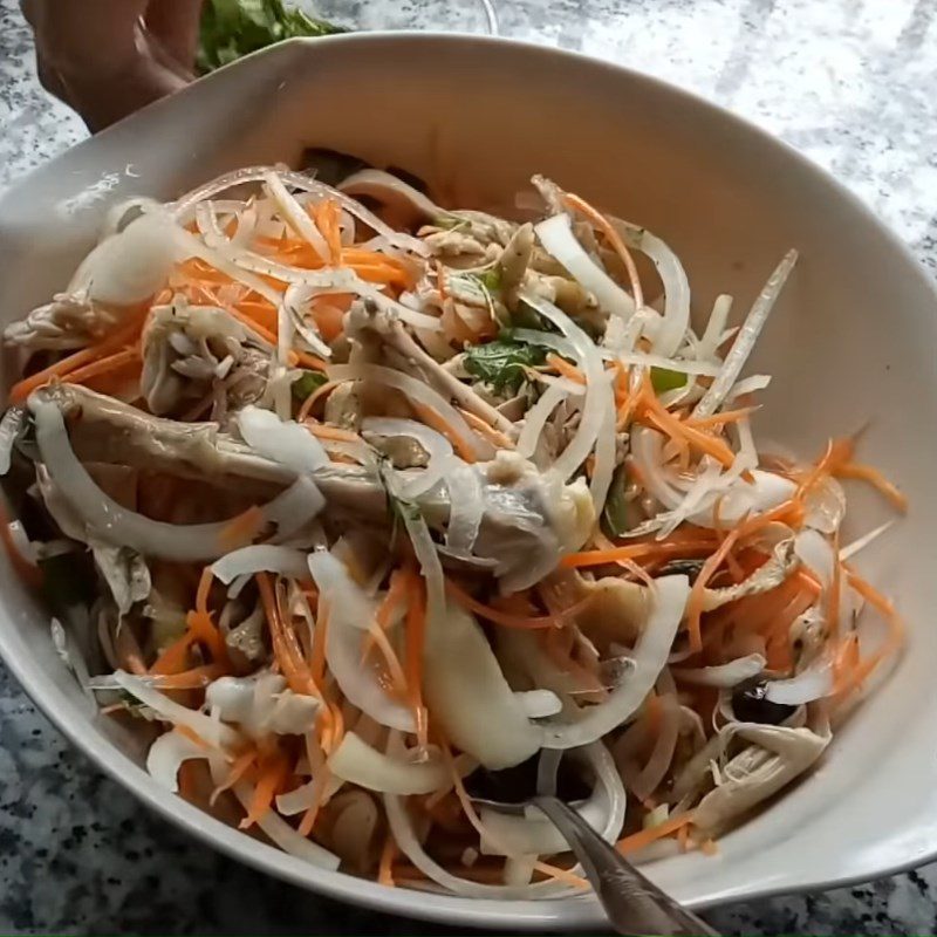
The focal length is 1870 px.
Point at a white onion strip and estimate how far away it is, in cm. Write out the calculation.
Location: (592, 407)
Edge pixels: (552, 303), (601, 507)
Apparent size = √((601 − 552)² + (507 − 303)²) = 210 px
Physical size ≈ 5.0 cm
Distance = focal length × physical size / apparent size = 1870 × 5.0 / 210 = 44.5 cm
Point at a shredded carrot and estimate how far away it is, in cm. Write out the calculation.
Location: (416, 650)
Edge pixels: (411, 570), (421, 746)
Apparent size = √((421 − 411)² + (746 − 570)²) = 176 px
Physical size ≈ 3.9 cm
Distance = focal length × physical size / apparent size = 1870 × 3.9 / 176 = 41.4 cm
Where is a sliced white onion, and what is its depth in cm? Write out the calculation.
Location: (306, 187)
Edge pixels: (189, 192), (428, 248)
Apparent size = √((428 − 189)² + (248 − 192)²) = 245 px
Physical size ≈ 6.4 cm
Distance = focal length × physical size / apparent size = 1870 × 6.4 / 245 = 48.8 cm
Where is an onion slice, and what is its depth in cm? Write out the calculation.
Location: (636, 676)
Edge pixels: (574, 747), (689, 583)
Apparent size = √((689 − 574)² + (747 − 583)²) = 200 px
Physical size ≈ 4.5 cm
Distance = focal length × physical size / apparent size = 1870 × 4.5 / 200 = 42.1 cm
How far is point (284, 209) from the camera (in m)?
0.478
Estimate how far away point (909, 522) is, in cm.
46.1
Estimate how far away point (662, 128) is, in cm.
51.0
